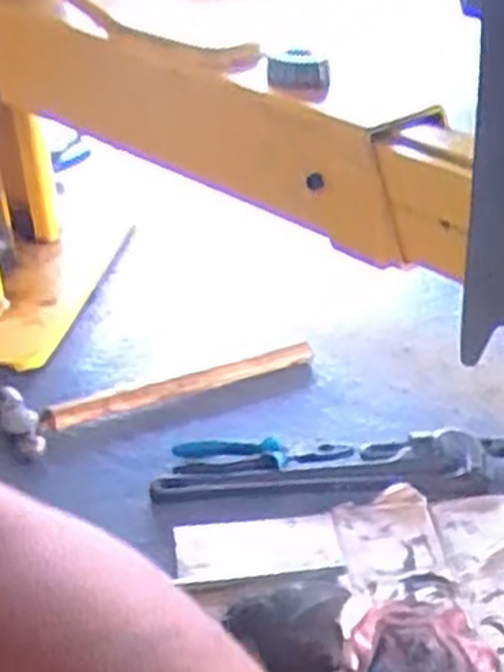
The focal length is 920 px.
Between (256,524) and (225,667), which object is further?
(256,524)

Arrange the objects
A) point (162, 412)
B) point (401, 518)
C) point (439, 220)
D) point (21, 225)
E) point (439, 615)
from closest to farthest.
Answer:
point (439, 220) < point (439, 615) < point (401, 518) < point (162, 412) < point (21, 225)

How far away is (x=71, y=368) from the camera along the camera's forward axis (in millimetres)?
1228

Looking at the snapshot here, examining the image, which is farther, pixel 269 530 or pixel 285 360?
pixel 285 360

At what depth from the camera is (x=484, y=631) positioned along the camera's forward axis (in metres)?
0.807

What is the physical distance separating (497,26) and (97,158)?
4.513 ft

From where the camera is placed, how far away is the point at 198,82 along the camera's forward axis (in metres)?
0.926

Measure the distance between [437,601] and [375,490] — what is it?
167 mm

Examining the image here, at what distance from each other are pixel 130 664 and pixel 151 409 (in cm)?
89.8

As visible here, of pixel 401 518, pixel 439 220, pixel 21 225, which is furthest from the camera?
pixel 21 225

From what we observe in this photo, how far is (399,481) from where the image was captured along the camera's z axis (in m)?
0.981

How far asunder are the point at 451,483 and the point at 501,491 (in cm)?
5.9

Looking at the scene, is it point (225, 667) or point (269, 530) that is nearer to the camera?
point (225, 667)

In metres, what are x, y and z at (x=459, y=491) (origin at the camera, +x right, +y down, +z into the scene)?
(0.227, 0.169, 0.977)

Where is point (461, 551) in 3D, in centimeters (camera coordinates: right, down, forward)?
(21.4, 22.0, 90.7)

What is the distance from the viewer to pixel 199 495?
1.018 meters

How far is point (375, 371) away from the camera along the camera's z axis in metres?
1.238

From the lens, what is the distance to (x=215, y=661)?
0.235 m

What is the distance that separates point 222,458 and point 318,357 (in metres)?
0.277

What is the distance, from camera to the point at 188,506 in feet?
3.345

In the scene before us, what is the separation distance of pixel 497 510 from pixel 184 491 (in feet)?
1.135

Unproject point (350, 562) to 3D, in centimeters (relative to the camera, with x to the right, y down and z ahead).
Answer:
(9.8, 22.8, 90.2)

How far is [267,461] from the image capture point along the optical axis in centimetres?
103.5
